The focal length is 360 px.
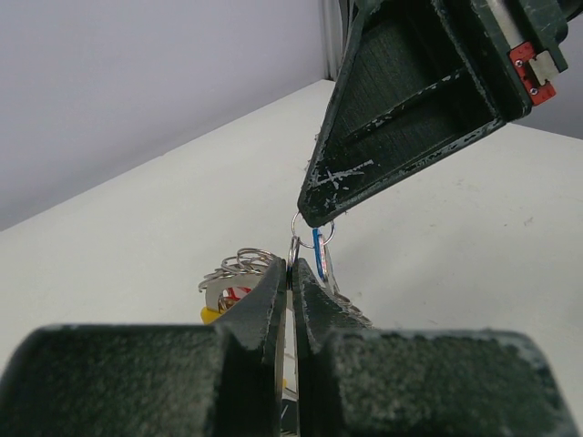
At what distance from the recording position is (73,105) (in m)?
0.548

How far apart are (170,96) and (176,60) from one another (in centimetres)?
6.1

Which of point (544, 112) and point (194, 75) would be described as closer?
point (544, 112)

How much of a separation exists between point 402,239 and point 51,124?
0.537m

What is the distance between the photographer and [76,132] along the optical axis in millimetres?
564

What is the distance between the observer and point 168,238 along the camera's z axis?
456 millimetres

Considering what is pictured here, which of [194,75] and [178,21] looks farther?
[194,75]

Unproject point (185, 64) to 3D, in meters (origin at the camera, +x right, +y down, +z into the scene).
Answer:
(-0.189, -0.280, 0.629)

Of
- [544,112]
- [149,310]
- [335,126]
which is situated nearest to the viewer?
[335,126]

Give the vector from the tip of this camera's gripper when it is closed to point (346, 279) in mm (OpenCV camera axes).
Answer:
(55, 40, 214)

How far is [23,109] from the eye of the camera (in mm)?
510

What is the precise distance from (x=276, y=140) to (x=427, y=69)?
49.1 centimetres

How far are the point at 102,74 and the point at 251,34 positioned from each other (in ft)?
0.941

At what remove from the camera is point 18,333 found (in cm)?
37.5

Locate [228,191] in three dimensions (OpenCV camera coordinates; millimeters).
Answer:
(-92, -44, 517)

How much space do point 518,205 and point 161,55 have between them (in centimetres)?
58.0

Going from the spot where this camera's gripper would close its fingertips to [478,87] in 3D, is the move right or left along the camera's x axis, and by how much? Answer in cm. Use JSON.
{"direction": "right", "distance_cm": 6.6}

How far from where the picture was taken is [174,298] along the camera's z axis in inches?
14.95

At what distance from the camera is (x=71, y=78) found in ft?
1.747

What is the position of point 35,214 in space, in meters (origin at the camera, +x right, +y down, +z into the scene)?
(-0.418, -0.013, 0.577)

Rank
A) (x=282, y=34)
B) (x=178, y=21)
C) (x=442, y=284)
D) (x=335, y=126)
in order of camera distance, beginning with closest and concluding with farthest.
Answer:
1. (x=335, y=126)
2. (x=442, y=284)
3. (x=178, y=21)
4. (x=282, y=34)

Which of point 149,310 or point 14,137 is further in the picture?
point 14,137

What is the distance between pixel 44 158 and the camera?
0.552 meters

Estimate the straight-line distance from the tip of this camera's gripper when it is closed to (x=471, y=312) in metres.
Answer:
0.237

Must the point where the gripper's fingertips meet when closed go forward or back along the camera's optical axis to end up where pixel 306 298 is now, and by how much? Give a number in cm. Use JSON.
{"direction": "back", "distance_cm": 5.1}

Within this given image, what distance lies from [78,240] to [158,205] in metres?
0.115

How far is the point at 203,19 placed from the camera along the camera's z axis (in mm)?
617
